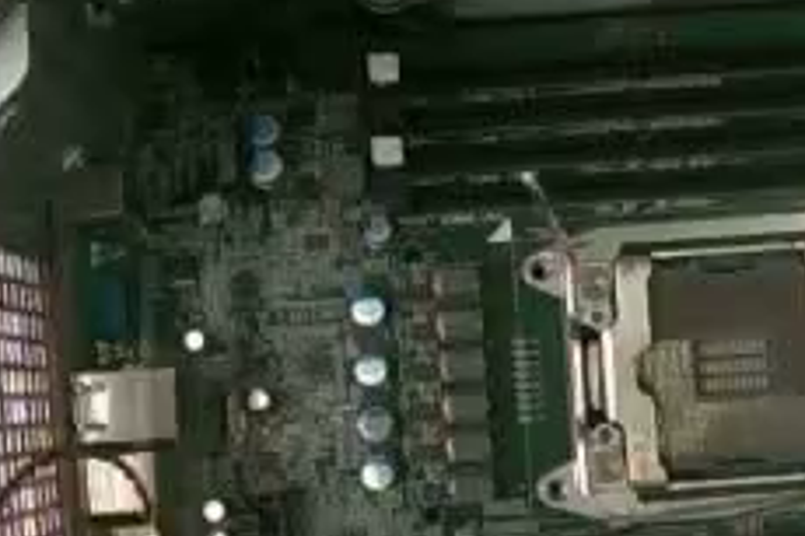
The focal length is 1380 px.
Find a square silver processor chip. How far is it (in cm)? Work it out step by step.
Location: (729, 352)
Endpoints: (720, 222), (738, 498)
Size in the image = sqrt((738 - 720)^2 + (498 - 222)^2) = 277 px
Real size: about 7.1 cm
Depth = focal length * real size / size in the image = 1380 * 7.1 / 277 = 35.4 cm
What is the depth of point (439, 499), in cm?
35.6
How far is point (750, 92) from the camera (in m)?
0.353
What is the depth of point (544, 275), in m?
0.354
